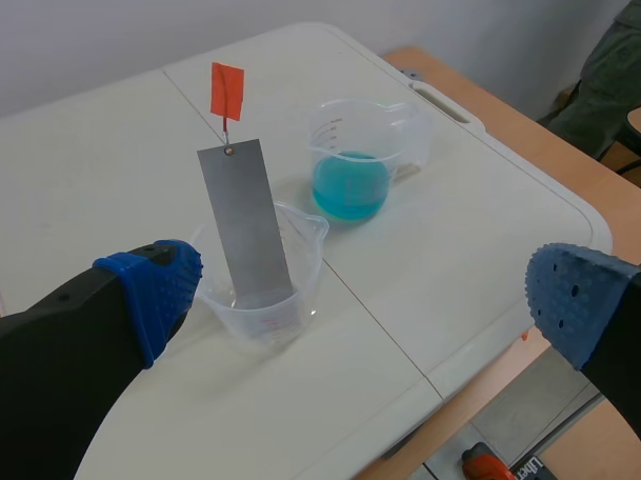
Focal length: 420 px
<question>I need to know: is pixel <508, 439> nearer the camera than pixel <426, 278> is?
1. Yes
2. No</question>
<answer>2.</answer>
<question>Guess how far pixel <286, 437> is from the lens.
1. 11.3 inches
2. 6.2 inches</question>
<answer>1.</answer>
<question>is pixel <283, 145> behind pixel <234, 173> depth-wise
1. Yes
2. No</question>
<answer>1.</answer>
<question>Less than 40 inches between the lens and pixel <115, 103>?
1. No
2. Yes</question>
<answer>2.</answer>
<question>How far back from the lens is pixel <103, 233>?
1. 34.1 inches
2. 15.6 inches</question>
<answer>2.</answer>
